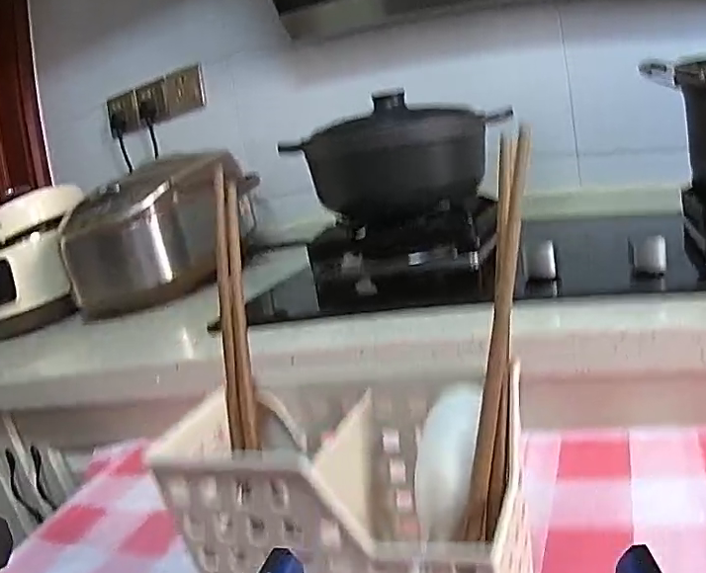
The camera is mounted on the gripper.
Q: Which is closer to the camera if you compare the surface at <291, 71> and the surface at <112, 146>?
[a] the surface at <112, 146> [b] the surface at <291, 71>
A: [b]
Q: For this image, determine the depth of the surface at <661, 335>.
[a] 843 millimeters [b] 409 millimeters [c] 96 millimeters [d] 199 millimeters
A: [b]
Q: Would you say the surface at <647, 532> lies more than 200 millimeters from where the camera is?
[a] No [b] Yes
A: [b]
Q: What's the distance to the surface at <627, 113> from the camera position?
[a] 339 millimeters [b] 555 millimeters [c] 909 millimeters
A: [c]
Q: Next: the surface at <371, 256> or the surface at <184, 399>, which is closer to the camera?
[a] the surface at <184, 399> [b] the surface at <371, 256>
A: [a]
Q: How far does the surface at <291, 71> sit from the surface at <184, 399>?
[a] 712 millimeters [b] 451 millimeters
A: [a]
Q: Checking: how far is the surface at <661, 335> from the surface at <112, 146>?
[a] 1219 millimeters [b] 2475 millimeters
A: [a]
